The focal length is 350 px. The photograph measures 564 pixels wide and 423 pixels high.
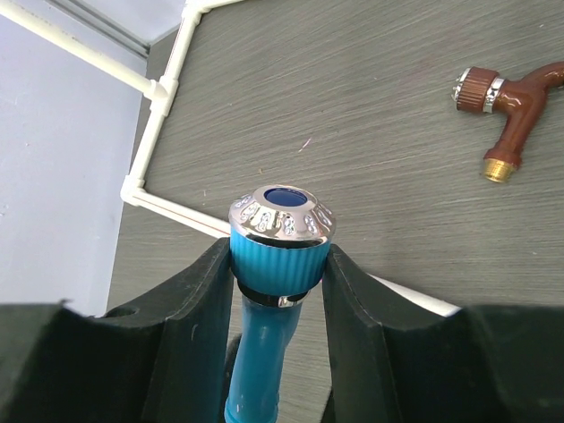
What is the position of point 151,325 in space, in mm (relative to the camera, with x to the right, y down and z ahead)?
(-23, 20, 61)

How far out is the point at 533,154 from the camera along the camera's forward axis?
0.287 meters

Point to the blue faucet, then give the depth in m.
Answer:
(281,231), 0.115 m

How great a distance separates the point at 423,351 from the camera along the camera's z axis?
47 millimetres

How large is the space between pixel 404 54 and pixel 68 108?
633 millimetres

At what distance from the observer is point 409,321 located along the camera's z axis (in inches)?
2.69

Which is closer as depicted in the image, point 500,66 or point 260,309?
point 260,309

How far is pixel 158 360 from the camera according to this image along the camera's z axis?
62 millimetres

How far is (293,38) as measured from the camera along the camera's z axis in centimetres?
49.5

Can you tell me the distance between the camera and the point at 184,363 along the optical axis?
0.255 feet

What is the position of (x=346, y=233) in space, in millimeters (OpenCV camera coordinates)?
(70, 24, 377)

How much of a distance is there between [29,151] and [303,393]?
0.622 m

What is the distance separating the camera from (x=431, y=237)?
323mm

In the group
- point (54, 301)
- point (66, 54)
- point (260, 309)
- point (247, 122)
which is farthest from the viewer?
point (66, 54)

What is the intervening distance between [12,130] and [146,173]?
23.5 centimetres

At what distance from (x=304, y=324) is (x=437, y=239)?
166 millimetres

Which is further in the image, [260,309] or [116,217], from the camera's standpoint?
[116,217]

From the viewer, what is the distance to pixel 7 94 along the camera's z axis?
1.998 ft
